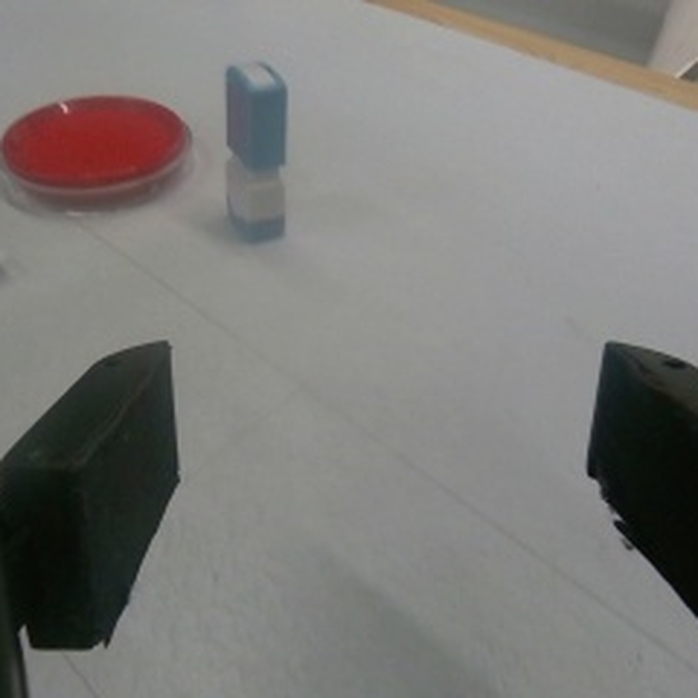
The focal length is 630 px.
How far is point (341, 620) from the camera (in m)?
0.145
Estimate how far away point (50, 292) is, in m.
0.220
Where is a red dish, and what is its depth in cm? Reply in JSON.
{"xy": [94, 143], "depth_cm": 26.8}
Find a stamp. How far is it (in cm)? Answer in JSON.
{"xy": [254, 149], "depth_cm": 21.8}
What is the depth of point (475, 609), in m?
0.149
